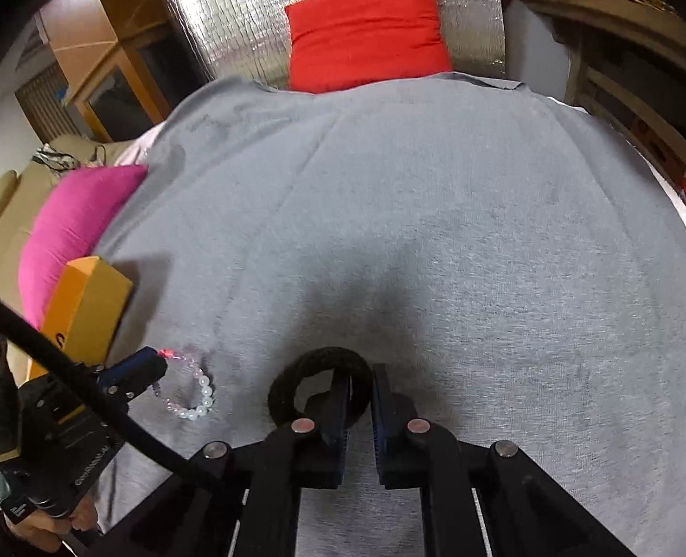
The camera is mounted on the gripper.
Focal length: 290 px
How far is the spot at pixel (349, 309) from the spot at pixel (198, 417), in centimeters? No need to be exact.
14
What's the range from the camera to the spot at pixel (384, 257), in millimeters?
206
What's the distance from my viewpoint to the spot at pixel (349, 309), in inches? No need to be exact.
7
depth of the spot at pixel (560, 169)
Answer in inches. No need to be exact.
9
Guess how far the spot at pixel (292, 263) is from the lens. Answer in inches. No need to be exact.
9
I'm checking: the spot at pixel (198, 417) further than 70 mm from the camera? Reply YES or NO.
YES
